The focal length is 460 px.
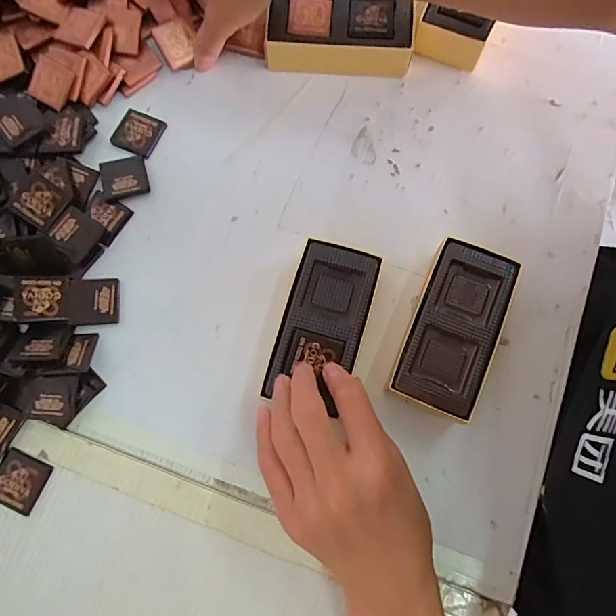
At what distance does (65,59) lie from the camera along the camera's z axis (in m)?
0.363

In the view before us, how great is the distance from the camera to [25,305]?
1.054 ft

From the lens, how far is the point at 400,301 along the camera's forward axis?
1.100 ft

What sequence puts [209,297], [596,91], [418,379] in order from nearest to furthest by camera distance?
[418,379] → [209,297] → [596,91]

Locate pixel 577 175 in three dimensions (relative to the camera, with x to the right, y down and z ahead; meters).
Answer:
(0.210, -0.103, 0.356)

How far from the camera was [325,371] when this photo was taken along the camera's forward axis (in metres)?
0.291

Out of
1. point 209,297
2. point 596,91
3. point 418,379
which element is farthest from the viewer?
point 596,91

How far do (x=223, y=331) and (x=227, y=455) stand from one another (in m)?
0.087

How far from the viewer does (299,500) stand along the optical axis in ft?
0.793

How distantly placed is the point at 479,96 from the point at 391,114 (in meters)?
0.074

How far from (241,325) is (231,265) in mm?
47

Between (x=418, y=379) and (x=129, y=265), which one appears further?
(x=129, y=265)

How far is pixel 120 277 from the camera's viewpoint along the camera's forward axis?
0.341 meters

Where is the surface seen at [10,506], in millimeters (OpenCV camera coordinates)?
(-197, 132, 303)

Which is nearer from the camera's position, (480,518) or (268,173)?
(480,518)

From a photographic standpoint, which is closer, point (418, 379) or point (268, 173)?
point (418, 379)

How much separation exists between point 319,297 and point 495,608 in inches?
8.97

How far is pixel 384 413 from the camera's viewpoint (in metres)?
0.318

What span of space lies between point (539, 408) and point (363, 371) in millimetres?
124

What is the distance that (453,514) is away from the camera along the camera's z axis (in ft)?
0.986

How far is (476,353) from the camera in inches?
11.76

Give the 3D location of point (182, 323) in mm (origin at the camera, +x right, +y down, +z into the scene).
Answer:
(-92, 12, 335)

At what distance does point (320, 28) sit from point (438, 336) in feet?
0.830
